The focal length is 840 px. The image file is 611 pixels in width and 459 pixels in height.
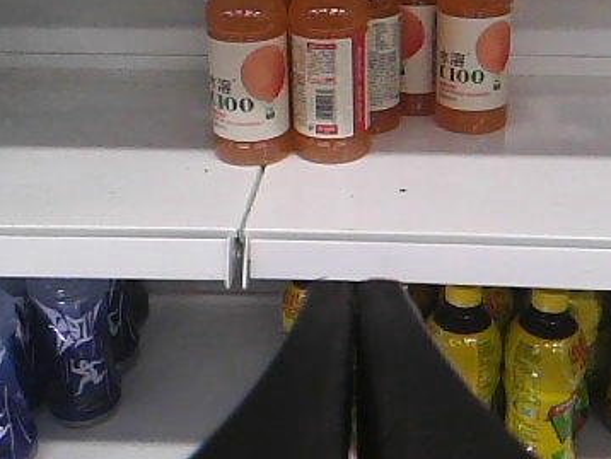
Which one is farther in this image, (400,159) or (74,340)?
(74,340)

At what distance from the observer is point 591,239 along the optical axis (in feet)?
1.846

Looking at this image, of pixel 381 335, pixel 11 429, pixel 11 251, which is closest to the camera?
pixel 381 335

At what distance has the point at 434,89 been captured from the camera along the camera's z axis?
2.456ft

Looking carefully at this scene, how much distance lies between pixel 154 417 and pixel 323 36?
0.443 m

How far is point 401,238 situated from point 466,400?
1.614 feet

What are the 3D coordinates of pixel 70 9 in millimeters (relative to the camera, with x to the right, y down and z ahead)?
(-243, -228, 873)

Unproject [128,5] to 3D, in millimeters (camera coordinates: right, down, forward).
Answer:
(-183, -231, 865)

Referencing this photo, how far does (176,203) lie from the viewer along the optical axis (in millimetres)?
628

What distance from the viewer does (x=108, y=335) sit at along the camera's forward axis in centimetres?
85.6

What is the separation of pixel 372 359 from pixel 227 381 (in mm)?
836

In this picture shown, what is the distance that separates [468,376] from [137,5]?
0.493 metres

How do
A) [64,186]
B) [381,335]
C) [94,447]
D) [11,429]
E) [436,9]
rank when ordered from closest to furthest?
[381,335], [64,186], [436,9], [11,429], [94,447]

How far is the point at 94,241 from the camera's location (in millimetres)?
594

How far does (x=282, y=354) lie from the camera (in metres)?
0.097

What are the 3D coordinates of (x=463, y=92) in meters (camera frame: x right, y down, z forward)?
(0.134, -0.116, 0.706)

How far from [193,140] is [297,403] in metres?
0.651

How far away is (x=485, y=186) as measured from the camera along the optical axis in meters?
0.636

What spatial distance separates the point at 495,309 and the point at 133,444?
372 millimetres

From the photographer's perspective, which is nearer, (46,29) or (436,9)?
(436,9)

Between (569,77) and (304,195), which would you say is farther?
(569,77)

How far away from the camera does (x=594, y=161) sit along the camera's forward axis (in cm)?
66.7

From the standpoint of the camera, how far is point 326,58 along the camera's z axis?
0.632 m
